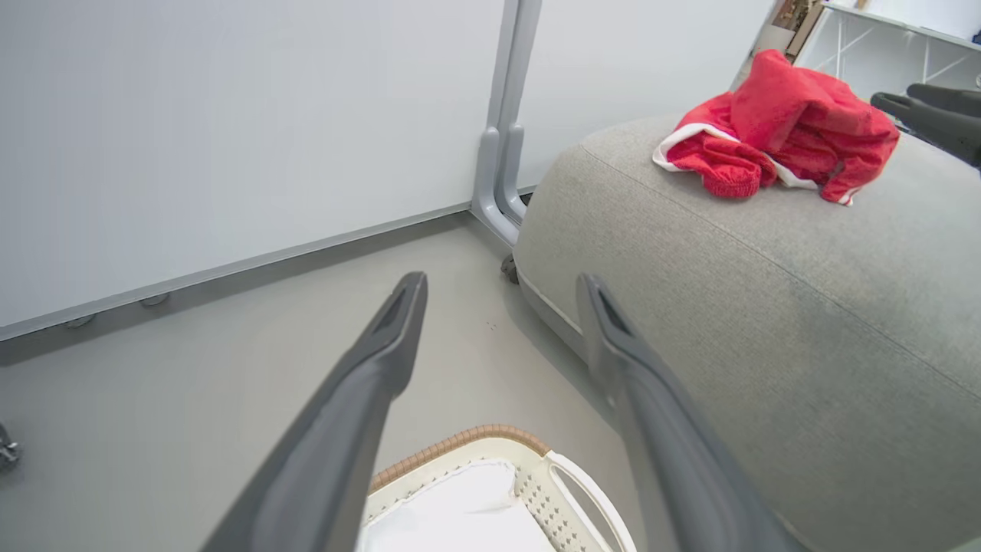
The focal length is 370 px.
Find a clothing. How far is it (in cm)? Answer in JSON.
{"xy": [788, 129], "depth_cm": 35.3}
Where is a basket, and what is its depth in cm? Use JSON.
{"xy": [488, 441], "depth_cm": 36.2}
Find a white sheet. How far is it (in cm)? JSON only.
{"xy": [464, 514], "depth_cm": 38.3}
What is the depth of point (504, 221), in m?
0.759
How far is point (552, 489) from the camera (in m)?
0.351
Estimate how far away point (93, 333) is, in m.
0.499
